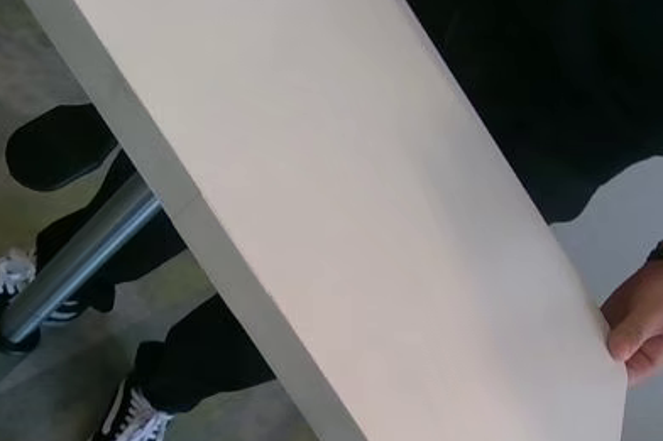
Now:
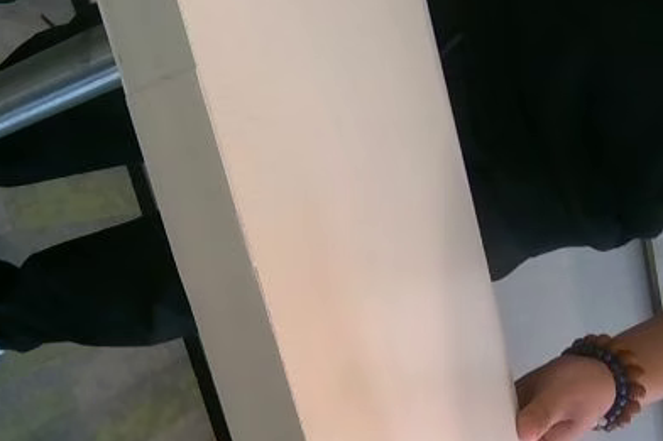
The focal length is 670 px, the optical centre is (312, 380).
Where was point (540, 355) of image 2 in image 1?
out of view
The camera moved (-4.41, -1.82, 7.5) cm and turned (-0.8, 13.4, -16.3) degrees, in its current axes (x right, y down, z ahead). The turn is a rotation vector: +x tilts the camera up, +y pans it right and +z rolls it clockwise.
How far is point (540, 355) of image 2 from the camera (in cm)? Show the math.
Same point in image 1: out of view, so can't triangulate
Depth ≈ 134.6 cm
